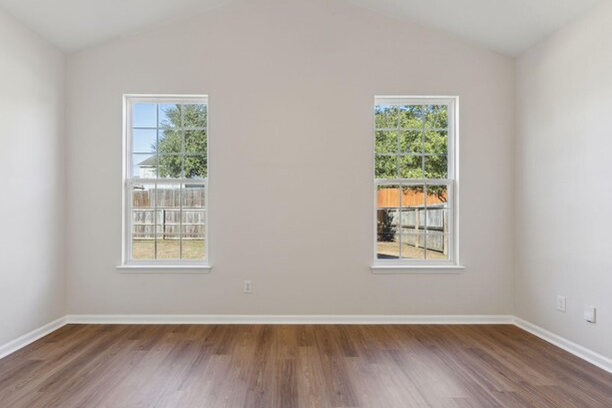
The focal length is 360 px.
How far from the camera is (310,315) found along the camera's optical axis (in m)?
3.64

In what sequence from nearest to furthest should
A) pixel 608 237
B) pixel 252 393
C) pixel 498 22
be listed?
pixel 252 393 < pixel 608 237 < pixel 498 22

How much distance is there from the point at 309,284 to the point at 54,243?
249cm

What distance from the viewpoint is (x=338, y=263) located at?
144 inches

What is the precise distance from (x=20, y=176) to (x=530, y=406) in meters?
4.05

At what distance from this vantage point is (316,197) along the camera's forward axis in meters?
3.66

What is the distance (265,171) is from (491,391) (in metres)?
2.58

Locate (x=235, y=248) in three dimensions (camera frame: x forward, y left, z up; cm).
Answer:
(364, 71, -45)

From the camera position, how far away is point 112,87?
3.66 m

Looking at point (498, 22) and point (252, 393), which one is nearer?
point (252, 393)

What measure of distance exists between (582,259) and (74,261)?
459 cm

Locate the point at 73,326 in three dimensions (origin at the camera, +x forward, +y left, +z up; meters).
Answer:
(3.53, 2.29, -1.20)

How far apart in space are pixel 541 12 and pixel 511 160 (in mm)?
1342

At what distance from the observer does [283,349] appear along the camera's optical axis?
2.92 meters

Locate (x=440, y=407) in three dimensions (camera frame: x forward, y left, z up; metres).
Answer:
(2.07, -0.77, -1.17)

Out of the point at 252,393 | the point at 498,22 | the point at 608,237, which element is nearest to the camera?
the point at 252,393

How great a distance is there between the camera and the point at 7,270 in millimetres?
2871

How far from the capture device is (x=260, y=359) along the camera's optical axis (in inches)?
107

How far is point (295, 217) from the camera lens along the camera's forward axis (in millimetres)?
3659

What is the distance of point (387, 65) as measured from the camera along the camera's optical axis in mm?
3709

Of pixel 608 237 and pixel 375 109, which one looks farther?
pixel 375 109

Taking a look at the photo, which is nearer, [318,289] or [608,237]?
[608,237]

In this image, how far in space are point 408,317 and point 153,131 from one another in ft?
10.7
